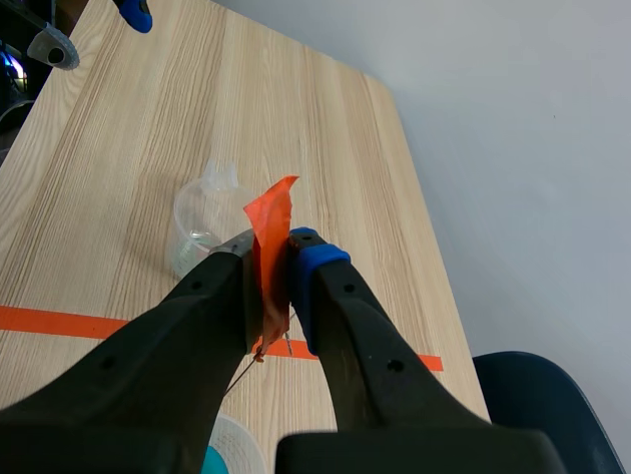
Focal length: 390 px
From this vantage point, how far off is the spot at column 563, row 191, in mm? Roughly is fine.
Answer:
868 mm
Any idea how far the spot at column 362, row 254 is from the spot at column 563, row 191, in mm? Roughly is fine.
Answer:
586 mm
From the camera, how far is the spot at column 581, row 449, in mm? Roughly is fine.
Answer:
494 mm
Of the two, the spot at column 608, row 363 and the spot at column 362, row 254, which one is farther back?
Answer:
the spot at column 608, row 363
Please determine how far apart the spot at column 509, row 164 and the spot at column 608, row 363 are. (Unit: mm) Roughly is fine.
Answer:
638 mm
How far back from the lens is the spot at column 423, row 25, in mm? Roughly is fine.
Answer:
815 mm
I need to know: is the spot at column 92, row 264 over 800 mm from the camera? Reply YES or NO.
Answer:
NO
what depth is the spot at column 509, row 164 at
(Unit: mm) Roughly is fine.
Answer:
894 mm
